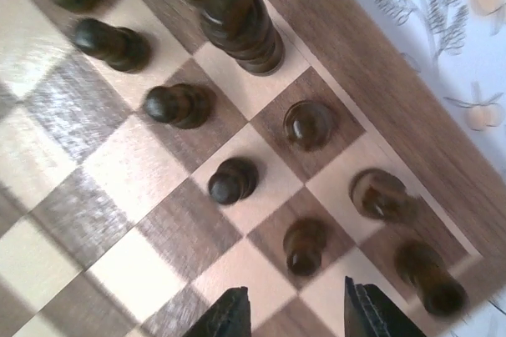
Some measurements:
[request] How far sideways, vertically and forward or back is the small dark pawn at (114, 44) from the tool tip?
A. 59 mm right, 62 mm down and 43 mm forward
B. 59 mm left, 62 mm down and 43 mm forward
C. 59 mm right, 62 mm up and 43 mm forward
D. 59 mm left, 62 mm up and 43 mm forward
[reply] D
[request] What side-to-side motion aligns the claw with the chessboard at (95, 250)?
A. 82 mm right
B. 82 mm left
[reply] B
[request] How much more must the gripper move forward for its fingers to be level with the chessboard at (95, 250)?
A. 40 mm
B. 62 mm
[reply] A
